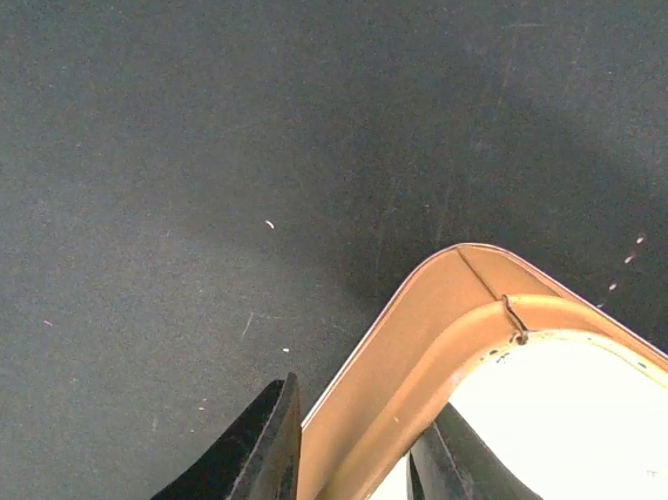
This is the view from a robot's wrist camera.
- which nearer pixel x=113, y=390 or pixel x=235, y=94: Pixel x=235, y=94
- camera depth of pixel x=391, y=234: 12.3 centimetres
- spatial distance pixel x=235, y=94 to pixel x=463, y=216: 6.7 centimetres
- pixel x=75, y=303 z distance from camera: 13.5 centimetres
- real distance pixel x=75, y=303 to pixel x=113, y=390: 2.9 centimetres
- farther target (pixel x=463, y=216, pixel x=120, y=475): Pixel x=120, y=475
